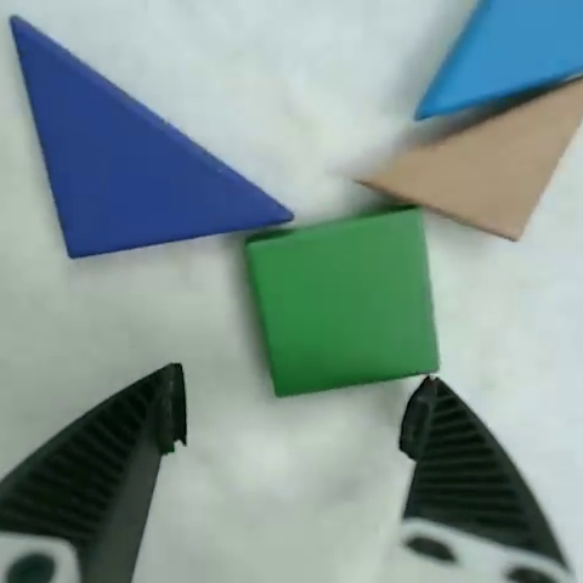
If I poke the left side of the tan triangle near (486, 175), as seen in the image, does it move closer to the green square? no
From the camera's view, the space between the blue triangle near (131, 182) and the green square lies on which side of the blue triangle near (131, 182), left or right? right
Pushing the blue triangle near (131, 182) away from the tan triangle near (486, 175): right or left, camera view? left
